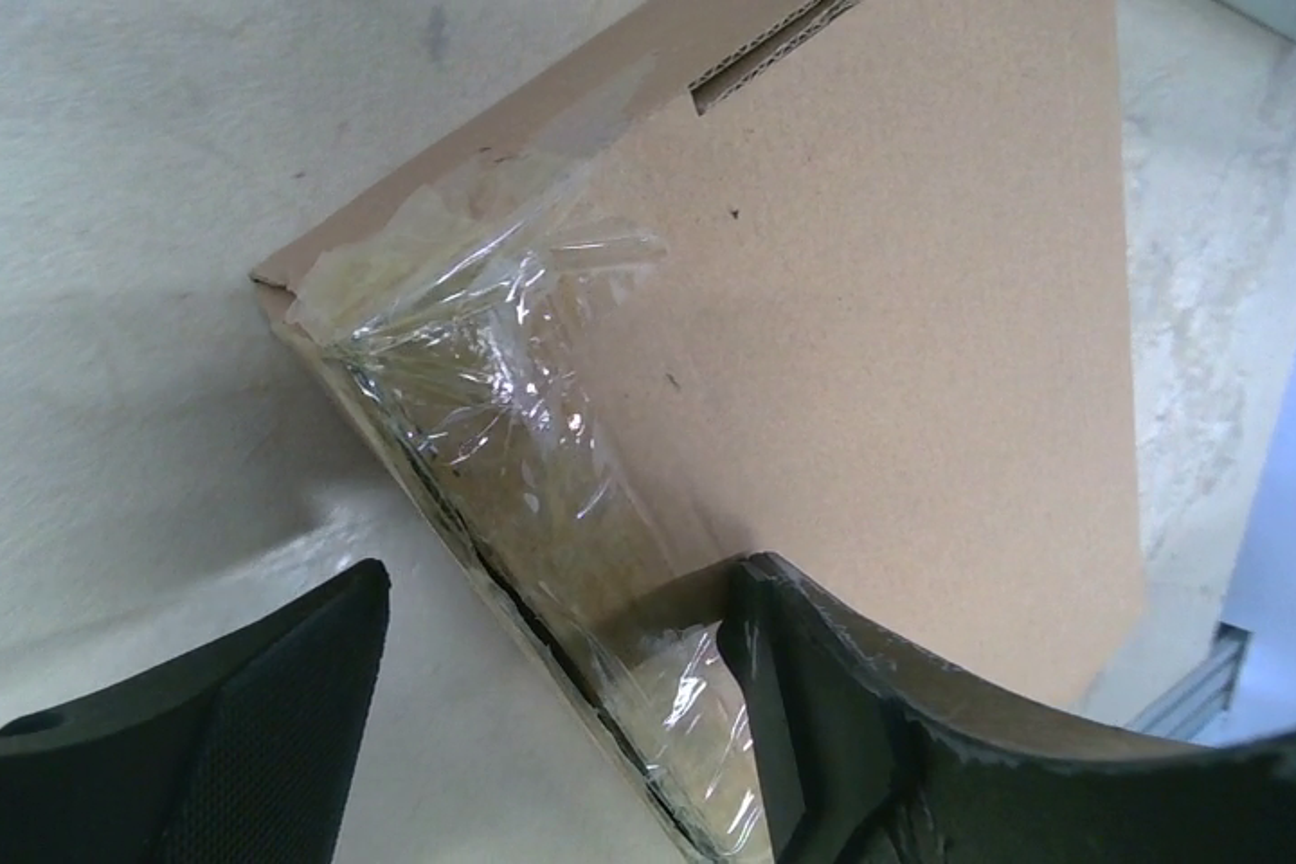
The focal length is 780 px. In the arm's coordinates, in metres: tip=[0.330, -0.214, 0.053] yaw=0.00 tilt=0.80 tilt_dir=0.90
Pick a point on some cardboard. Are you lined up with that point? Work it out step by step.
Cardboard: at (855, 373)
Going straight down, the gripper lands at: (569, 565)
Offset right in the picture ≈ 0.053 m
Offset up in the picture ≈ 0.036 m
Picture right, in the arm's axes = (cos(yaw), sin(yaw)) = (cos(0.00), sin(0.00)) = (1.000, 0.000)
Picture up, in the arm's axes = (-sin(yaw), cos(yaw)) = (0.000, 1.000)
Move = offset right * picture right + offset up * picture up = 0.053 * (1.000, 0.000) + 0.036 * (0.000, 1.000) = (0.053, 0.036) m
Target = tip + move = (0.330, -0.214) + (0.053, 0.036) = (0.383, -0.178) m
Length of the move = sqrt(0.053^2 + 0.036^2) = 0.064 m
Lined up (within 0.02 m)? 0.064 >= 0.02, so no
